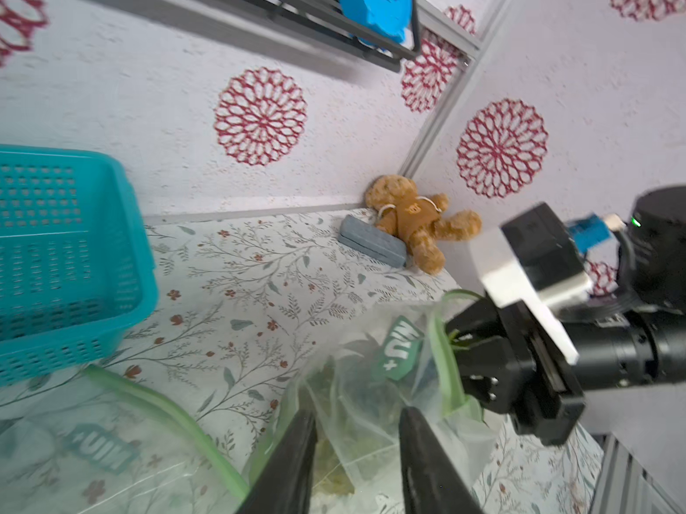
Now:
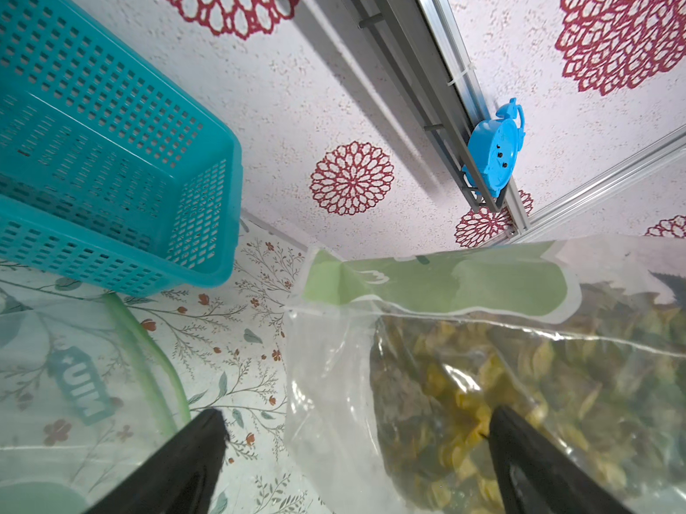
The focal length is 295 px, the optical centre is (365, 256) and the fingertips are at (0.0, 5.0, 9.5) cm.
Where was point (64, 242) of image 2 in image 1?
[4, 358]
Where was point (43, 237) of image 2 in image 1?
out of view
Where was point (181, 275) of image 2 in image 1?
[122, 324]
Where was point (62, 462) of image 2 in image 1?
[112, 509]
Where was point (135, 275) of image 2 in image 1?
[78, 351]
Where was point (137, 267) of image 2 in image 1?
[72, 346]
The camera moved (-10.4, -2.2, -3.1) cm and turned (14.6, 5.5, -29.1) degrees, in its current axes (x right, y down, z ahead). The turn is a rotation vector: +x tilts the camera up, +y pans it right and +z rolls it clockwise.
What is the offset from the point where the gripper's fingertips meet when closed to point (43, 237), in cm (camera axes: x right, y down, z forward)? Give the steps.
Match in image 1: out of view, so can't triangulate
Estimated depth: about 21.3 cm
Right of the camera = (x - centre x) * depth / focal length = (43 - 365) * 21.3 / 295 = -23.2 cm
Down from the camera = (y - centre y) * depth / focal length = (237 - 256) * 21.3 / 295 = -1.4 cm
Offset = (right, down, depth) - fingertips = (-23.2, -1.4, 21.3) - (0.0, 5.0, 9.5) = (-23.2, -6.4, 11.8) cm
If I closed now, would that point be between the fingertips? no
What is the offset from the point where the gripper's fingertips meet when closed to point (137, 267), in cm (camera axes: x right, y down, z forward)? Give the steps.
Match in image 1: (72, 346)
Lens distortion: small
With the camera's turn undone = (72, 346) rotated by (-14.6, -5.5, 29.1) degrees = (-35, 251)
Parallax in x = -35 - 137 = -172 px
Pixels from centre = -35 - 365 = -400 px
Depth = (focal length * move right - pixels from centre * move ahead) / parallax = (295 * (-10.4) - (-400) * (-3.1)) / (-172) = (-3068 - 1240) / (-172) = -4308 / (-172) = 25.0 cm
Right of the camera = (x - centre x) * depth / focal length = (137 - 365) * 25.0 / 295 = -19.3 cm
Down from the camera = (y - centre y) * depth / focal length = (267 - 256) * 25.0 / 295 = 0.9 cm
Offset = (right, down, depth) - fingertips = (-19.3, 0.9, 25.0) - (0.0, 5.0, 9.5) = (-19.3, -4.1, 15.5) cm
If I closed now, would that point be between the fingertips? no
